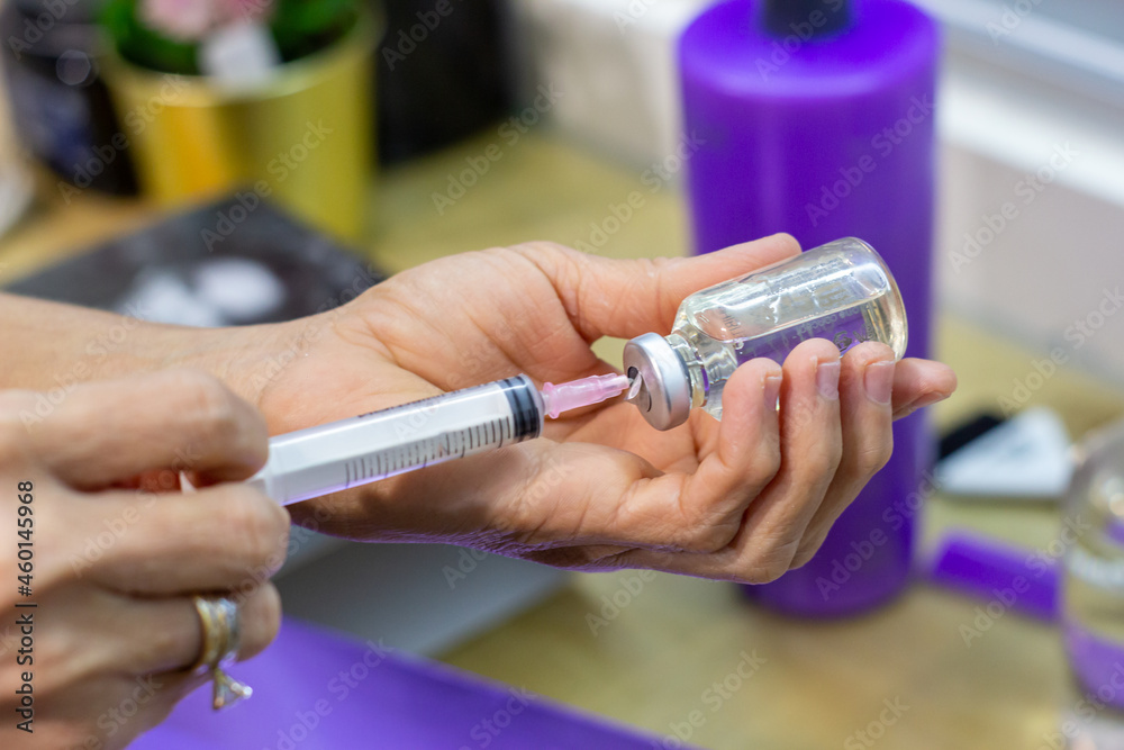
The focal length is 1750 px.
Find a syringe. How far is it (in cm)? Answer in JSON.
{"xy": [419, 435], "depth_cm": 36.3}
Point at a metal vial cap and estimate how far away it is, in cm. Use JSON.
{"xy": [659, 380], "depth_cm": 37.0}
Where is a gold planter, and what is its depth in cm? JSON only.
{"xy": [260, 134], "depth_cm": 63.9}
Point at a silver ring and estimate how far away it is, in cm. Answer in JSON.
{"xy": [220, 648], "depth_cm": 33.0}
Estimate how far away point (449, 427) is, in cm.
36.8
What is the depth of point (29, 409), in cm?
31.7
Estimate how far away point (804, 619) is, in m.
0.516
